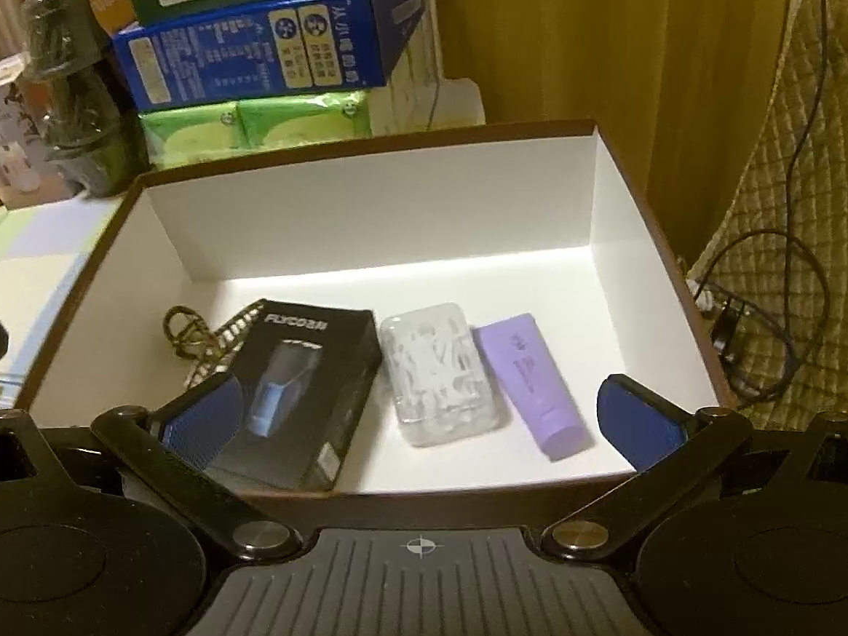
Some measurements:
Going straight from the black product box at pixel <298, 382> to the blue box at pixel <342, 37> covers 28.5 cm.
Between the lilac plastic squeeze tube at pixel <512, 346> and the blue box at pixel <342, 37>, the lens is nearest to the lilac plastic squeeze tube.
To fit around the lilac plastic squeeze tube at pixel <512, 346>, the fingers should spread 3.2 cm.
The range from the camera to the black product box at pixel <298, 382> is 30.4 cm.
